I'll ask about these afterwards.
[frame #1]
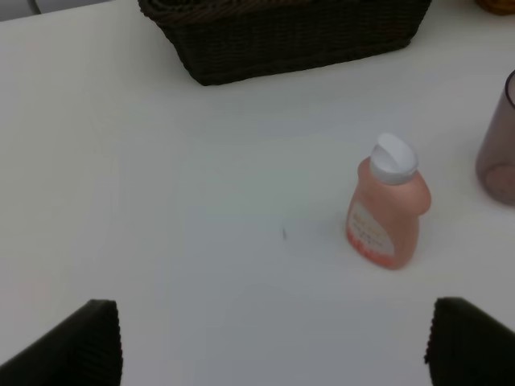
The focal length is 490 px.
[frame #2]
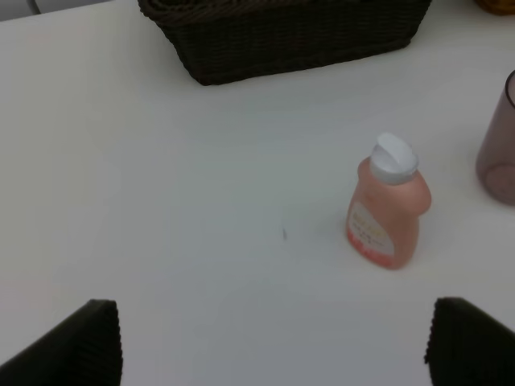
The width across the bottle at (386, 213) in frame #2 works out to forty-nine millimetres.
